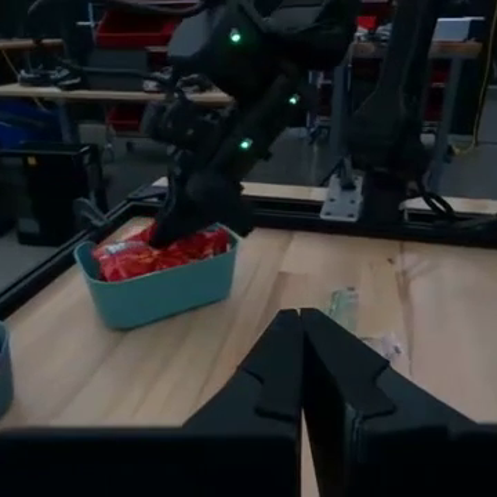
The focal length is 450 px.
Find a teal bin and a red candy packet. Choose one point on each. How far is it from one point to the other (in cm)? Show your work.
Teal bin: pixel (135, 301), depth ~ 41.2 cm
Red candy packet: pixel (130, 260), depth ~ 42.4 cm
Difference across the image ~ 3.9 cm
Depth difference = 42.4 - 41.2 = 1.2 cm
Distance = sqrt(difference across the image**2 + depth difference**2) = sqrt(3.9**2 + 1.2**2) = 4.1 cm
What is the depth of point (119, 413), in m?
0.336
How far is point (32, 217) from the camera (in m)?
2.520
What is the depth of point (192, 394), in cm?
35.3
